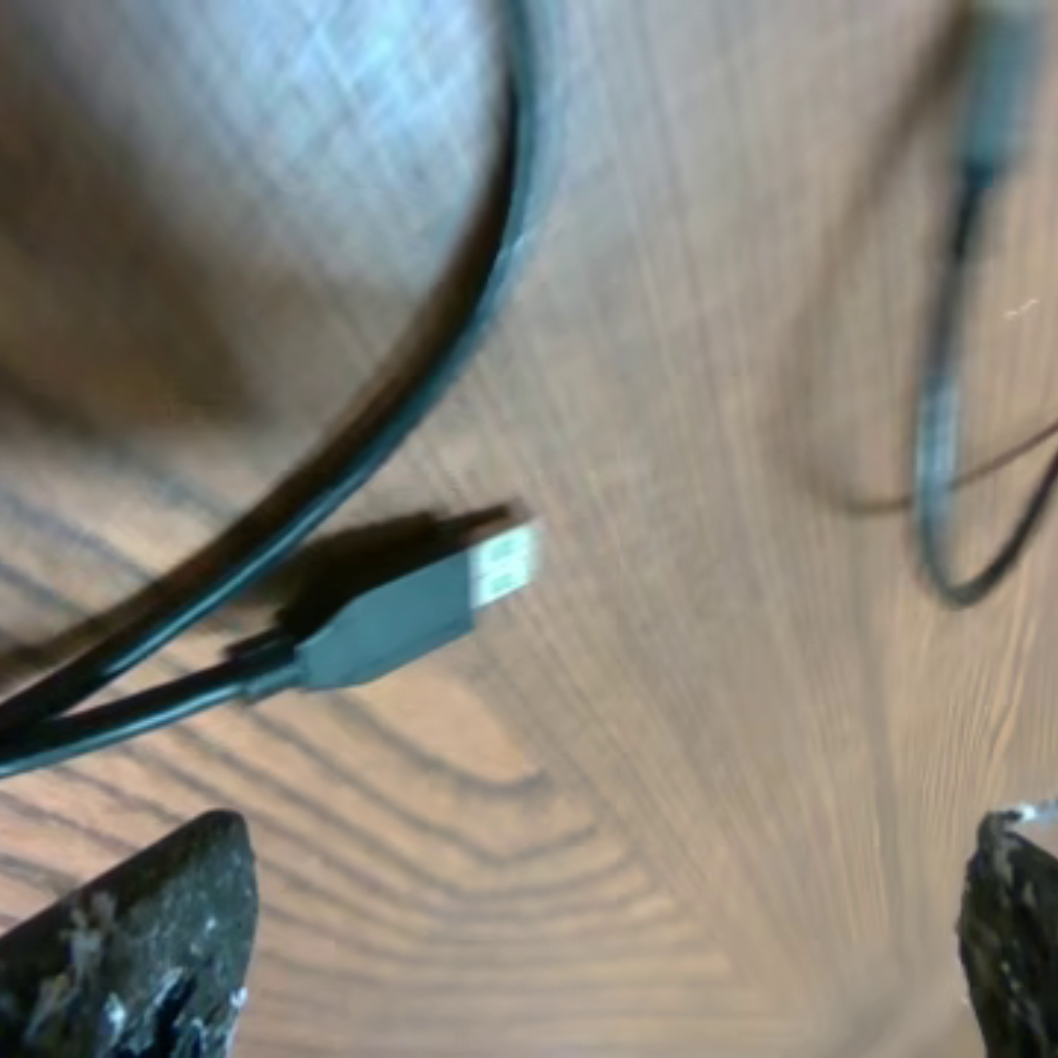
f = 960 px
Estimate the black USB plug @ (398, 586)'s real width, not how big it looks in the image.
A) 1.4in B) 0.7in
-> B
